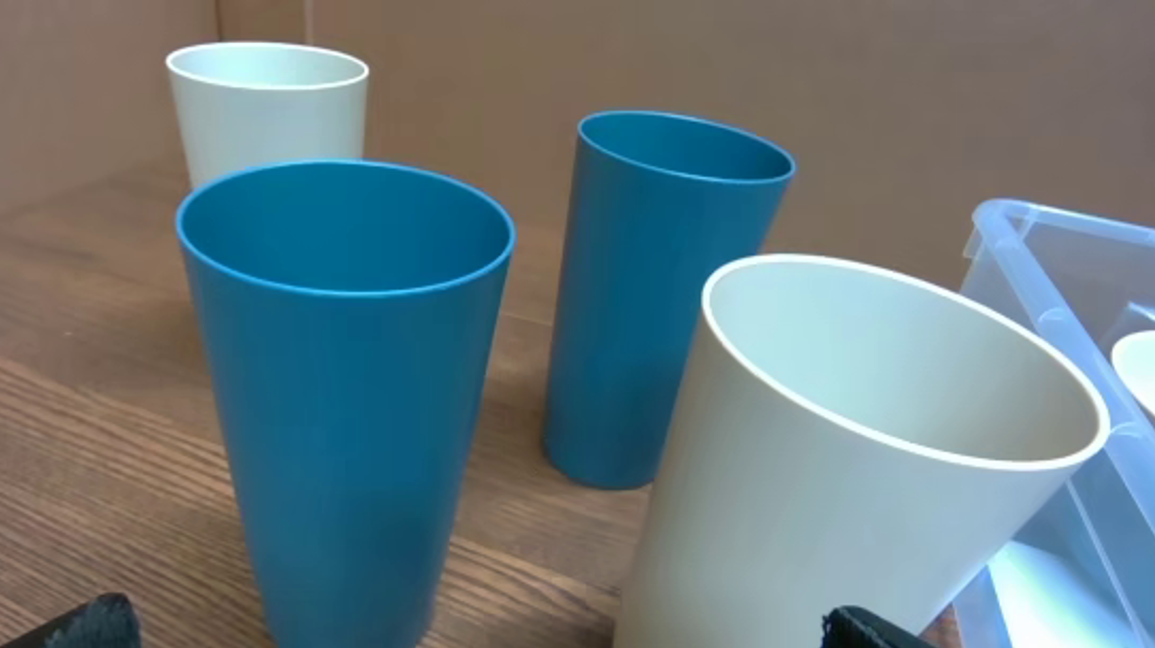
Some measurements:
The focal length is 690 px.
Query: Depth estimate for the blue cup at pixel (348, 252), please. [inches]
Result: 9.3 inches
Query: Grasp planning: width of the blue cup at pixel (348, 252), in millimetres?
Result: 74 millimetres
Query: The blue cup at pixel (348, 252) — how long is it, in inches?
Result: 6.4 inches
